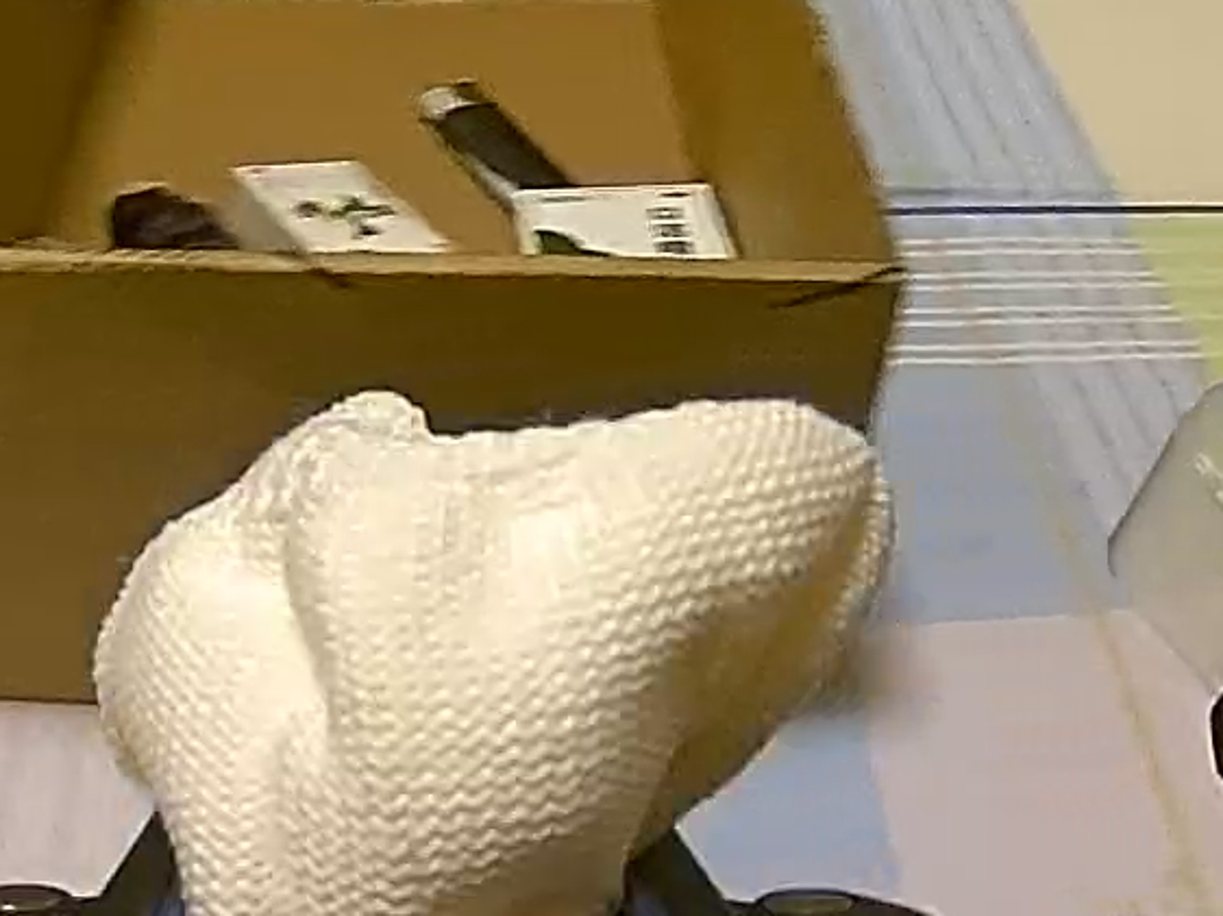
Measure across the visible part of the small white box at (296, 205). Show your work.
True size ≈ 5.0 cm
Endpoints: (233, 204), (411, 208)
Size in the image = √((411 - 233)² + (208 - 204)²) = 178 px
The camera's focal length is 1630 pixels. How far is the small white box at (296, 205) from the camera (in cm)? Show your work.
Distance from the camera = focal length × true size / size in the image = 1630 × 5.0 / 178 = 45.8 cm
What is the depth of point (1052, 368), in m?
0.46
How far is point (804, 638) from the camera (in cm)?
13.3
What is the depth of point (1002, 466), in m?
0.43
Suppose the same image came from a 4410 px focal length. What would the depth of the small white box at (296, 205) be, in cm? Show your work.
Distance from the camera = focal length × true size / size in the image = 4410 × 5.0 / 178 = 123.9 cm
